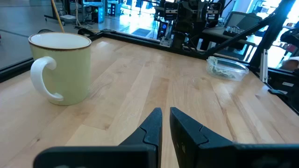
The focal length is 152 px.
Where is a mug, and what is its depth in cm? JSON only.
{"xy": [61, 67], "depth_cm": 25.2}
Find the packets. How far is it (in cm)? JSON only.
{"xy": [224, 70], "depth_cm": 56.1}
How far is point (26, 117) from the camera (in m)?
0.262
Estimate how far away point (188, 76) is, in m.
0.535
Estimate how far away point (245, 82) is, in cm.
59.1
